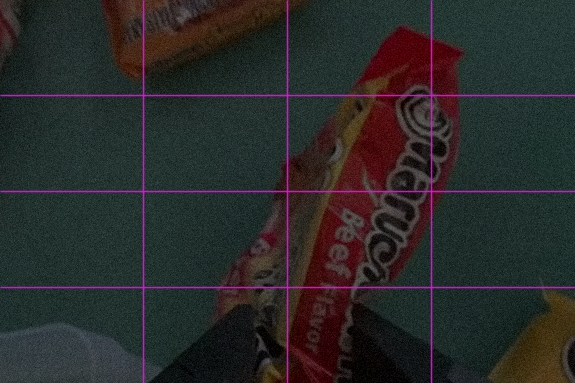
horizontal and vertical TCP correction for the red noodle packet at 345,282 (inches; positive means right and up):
0.3, 0.6
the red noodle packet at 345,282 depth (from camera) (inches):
3.9
